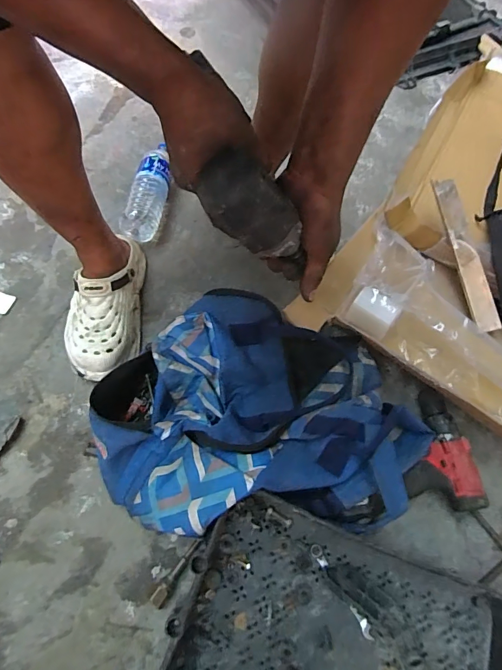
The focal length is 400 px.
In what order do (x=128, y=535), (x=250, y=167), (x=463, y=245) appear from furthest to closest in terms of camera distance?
1. (x=463, y=245)
2. (x=128, y=535)
3. (x=250, y=167)

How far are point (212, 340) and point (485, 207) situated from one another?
2.276ft

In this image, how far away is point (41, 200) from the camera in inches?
21.89

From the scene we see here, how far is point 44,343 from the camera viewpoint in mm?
745

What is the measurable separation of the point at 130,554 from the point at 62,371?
12.94 inches

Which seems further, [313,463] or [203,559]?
[313,463]

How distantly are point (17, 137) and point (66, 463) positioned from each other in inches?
19.34

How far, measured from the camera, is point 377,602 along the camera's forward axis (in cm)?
56.0

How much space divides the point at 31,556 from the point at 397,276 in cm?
75.4

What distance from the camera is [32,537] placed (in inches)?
24.36

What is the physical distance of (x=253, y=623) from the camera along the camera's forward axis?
550 millimetres

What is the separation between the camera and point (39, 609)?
0.58 meters

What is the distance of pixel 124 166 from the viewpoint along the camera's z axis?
93.9 centimetres

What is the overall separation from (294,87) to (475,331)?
0.51 metres

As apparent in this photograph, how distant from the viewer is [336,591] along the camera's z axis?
0.57m

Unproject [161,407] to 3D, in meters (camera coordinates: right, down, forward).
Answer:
(-0.142, 0.113, 0.642)

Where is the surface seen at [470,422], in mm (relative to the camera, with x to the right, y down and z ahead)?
(385, 151, 730)

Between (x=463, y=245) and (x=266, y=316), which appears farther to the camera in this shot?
(x=463, y=245)

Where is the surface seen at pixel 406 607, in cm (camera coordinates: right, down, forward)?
(20.6, 36.2, 56.5)

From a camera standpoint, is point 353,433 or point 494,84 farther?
point 494,84

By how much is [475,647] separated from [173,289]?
2.351ft

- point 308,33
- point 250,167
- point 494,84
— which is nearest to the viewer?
point 250,167

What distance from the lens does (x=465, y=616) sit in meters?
0.56
